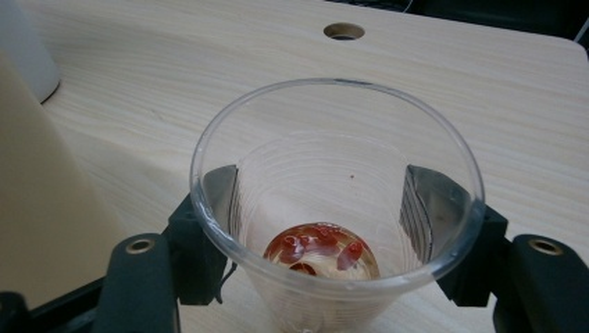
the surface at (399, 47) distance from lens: 33.1 cm
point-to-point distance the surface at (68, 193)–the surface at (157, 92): 18.7 cm
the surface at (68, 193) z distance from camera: 12.0 cm
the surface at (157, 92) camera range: 28.4 cm
